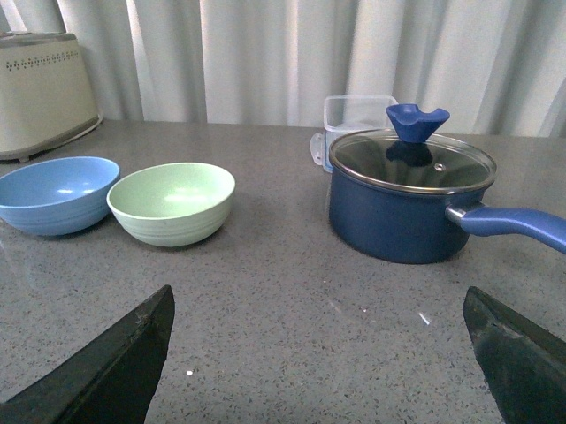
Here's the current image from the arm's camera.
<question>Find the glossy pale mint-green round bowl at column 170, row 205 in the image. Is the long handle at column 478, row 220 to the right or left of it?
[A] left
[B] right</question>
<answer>[B]</answer>
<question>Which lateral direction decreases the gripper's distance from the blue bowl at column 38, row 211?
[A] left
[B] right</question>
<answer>[A]</answer>
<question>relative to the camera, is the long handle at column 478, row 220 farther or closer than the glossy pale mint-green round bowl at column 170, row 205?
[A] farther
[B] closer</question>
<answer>[B]</answer>
